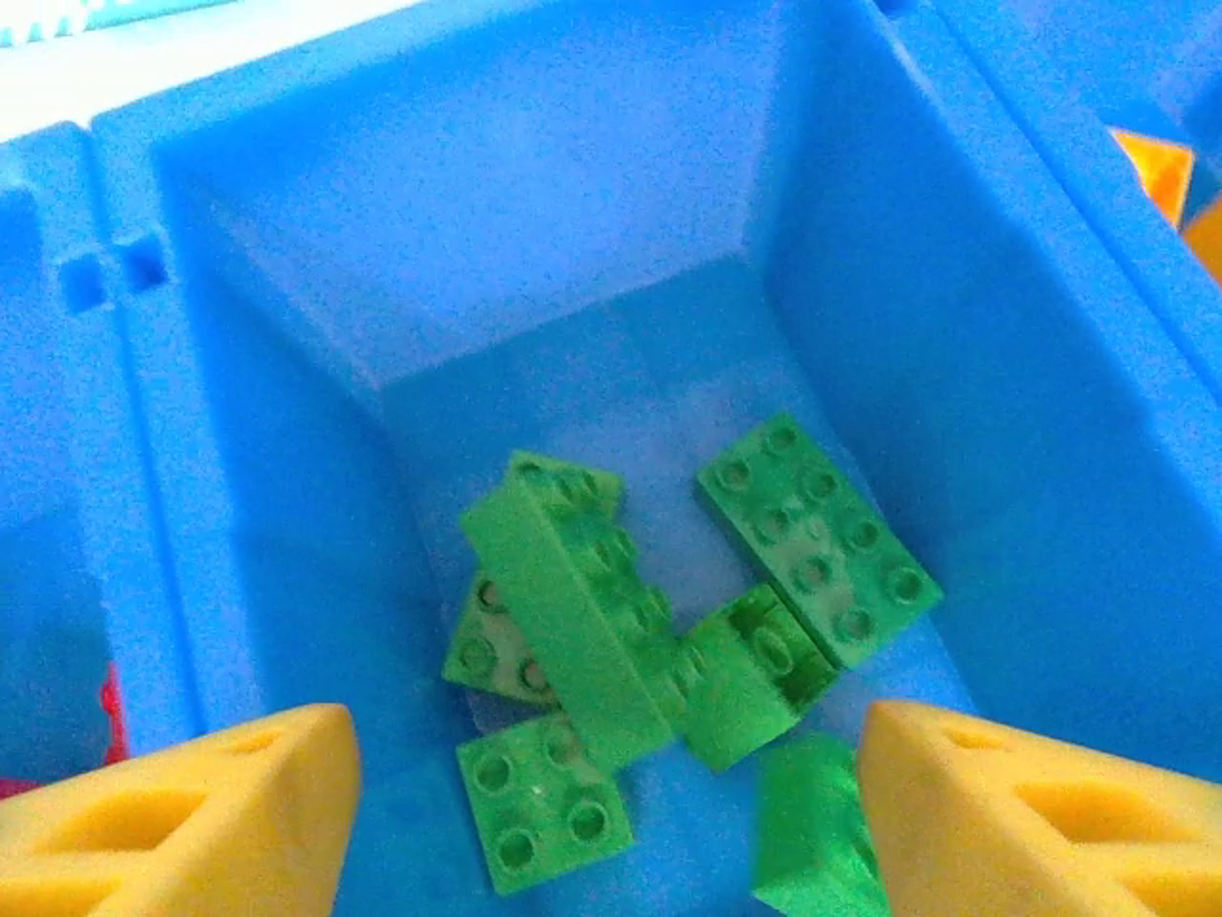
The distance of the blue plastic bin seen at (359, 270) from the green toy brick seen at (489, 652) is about 10.1cm.
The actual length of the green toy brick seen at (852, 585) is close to 6.3cm.
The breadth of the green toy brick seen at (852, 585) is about 3.3cm.
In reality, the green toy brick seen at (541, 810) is 2.9cm wide.
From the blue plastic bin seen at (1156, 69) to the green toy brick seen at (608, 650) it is 25.3cm.
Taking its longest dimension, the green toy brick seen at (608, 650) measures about 6.5cm.
